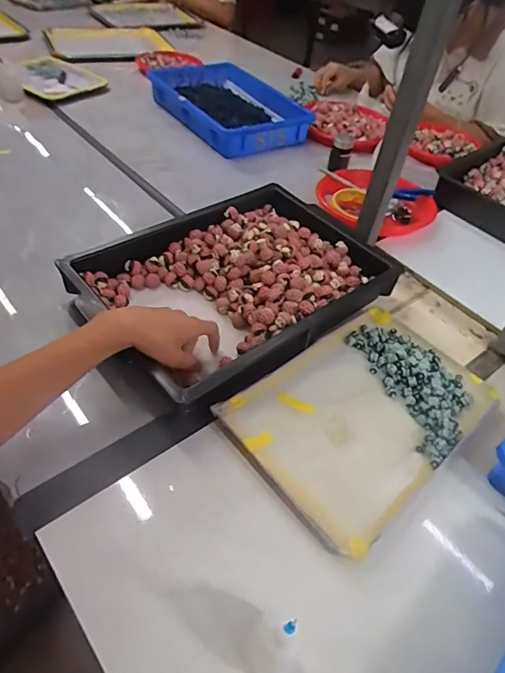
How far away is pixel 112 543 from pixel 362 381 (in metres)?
0.335

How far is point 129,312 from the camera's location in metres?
0.451

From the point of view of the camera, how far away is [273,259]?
656 mm

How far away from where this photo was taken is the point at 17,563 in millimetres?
1038

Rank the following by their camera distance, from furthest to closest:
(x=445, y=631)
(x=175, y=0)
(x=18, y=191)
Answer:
(x=175, y=0) > (x=18, y=191) > (x=445, y=631)

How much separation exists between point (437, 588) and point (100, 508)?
0.319 metres

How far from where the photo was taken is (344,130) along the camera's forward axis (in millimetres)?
1058

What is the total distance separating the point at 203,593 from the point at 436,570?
0.717ft

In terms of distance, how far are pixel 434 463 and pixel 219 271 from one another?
36.9 cm

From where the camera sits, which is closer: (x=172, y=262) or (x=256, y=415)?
(x=256, y=415)

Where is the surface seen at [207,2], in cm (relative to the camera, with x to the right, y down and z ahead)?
(-19.1, -143.3, 194.9)

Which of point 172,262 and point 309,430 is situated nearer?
point 309,430

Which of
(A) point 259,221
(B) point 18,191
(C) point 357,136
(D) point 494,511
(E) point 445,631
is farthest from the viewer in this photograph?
(C) point 357,136

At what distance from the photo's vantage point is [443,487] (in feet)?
1.565

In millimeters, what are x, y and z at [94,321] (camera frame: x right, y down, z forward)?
(-156, -15, 449)

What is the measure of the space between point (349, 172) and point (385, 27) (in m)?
0.475

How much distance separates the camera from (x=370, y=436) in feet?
1.679

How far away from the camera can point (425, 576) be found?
422 millimetres

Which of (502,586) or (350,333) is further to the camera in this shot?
(350,333)

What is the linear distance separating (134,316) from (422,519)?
35.1cm

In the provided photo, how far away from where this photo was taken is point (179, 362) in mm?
498

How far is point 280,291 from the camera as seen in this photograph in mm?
608

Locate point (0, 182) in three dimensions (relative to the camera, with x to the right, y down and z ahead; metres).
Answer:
(-0.463, -0.283, 0.832)
